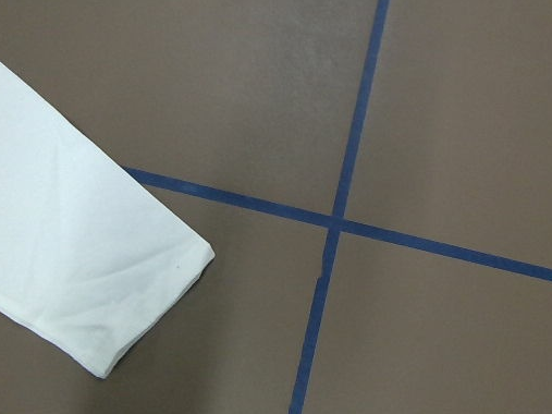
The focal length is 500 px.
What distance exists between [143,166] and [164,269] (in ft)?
0.278

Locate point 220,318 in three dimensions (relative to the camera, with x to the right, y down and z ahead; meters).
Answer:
(-0.042, 0.086, 0.391)

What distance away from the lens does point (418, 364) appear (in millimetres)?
390

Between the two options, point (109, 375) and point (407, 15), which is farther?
point (407, 15)

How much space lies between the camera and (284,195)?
1.341 ft

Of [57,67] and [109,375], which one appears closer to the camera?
[109,375]

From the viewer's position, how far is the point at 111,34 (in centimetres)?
42.6

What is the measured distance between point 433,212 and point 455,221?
2.0 cm

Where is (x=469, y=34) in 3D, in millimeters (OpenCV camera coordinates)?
(173, -154, 440)

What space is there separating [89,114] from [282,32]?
174 mm

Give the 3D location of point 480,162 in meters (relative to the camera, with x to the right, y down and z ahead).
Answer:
(0.175, -0.038, 0.420)

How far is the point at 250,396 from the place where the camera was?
382mm

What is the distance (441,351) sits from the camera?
1.289 ft

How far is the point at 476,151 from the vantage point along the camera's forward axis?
422mm

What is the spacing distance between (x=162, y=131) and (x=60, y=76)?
9.4 centimetres

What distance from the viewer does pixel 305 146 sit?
417 mm

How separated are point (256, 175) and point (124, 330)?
0.506 ft

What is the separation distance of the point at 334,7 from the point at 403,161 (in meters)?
0.150

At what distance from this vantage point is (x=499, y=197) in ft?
1.365

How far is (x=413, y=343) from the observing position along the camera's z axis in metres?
0.393
